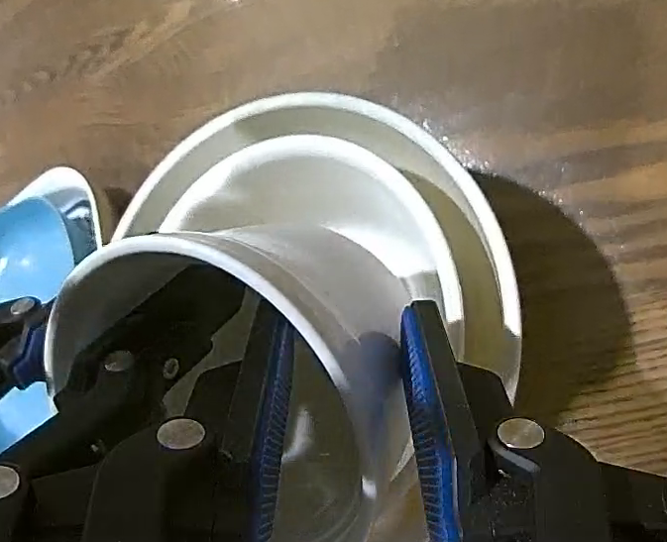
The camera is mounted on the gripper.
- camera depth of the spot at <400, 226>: 15.2 cm
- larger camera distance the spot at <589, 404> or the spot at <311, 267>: the spot at <589, 404>
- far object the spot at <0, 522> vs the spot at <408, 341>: the spot at <408, 341>
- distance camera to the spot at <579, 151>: 18.3 cm
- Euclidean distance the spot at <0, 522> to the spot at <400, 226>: 11.4 cm
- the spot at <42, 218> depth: 27.2 cm
